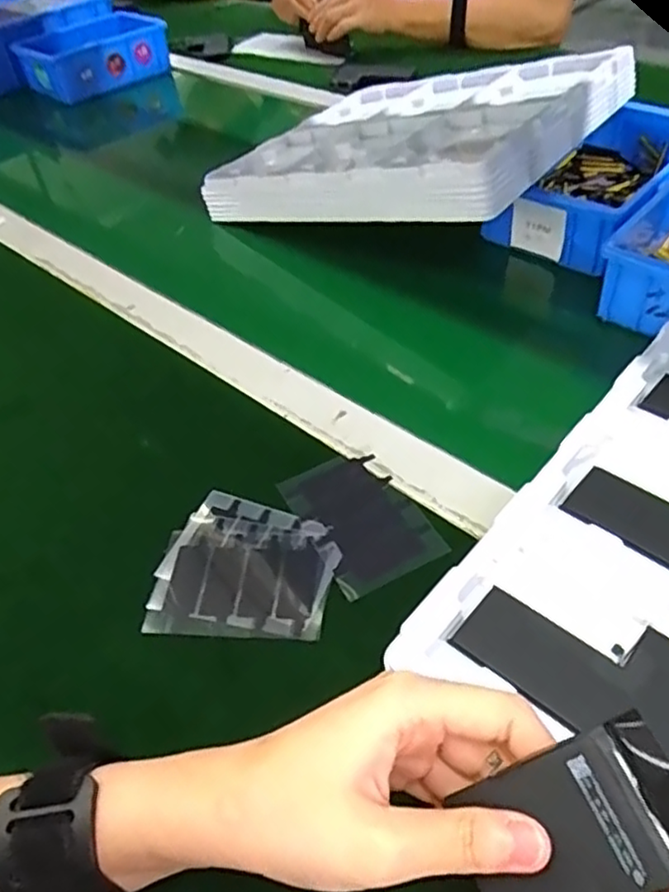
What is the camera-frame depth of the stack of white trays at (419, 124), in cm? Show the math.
Edges: (204, 176), (621, 107)
Physical size across the line of sight ≈ 39.6 cm
Size in pixels = √((621 − 204)² + (176 − 107)²) = 423 px
Focal length ≈ 650 px
Depth = focal length × physical size ÷ size in pixels = 650 × 39.6 ÷ 423 = 60.9 cm
